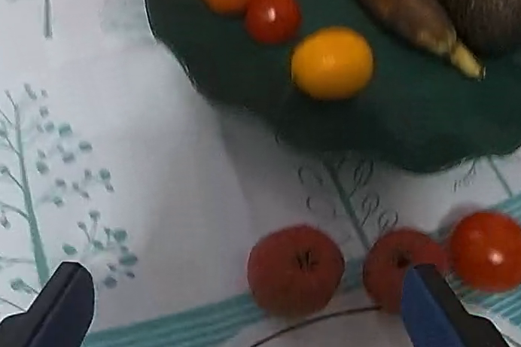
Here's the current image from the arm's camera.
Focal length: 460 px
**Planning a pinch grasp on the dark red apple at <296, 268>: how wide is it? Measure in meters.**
approximately 0.034 m

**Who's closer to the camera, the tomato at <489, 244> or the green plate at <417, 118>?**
the tomato

